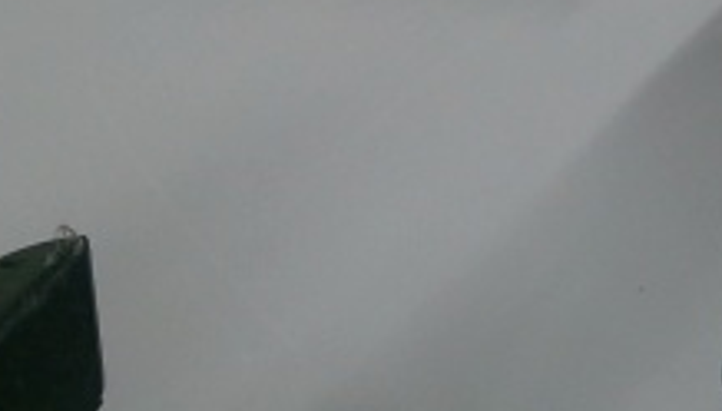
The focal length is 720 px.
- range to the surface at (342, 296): 172 mm
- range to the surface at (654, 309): 171 mm
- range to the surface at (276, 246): 181 mm
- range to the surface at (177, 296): 171 mm
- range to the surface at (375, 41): 232 mm
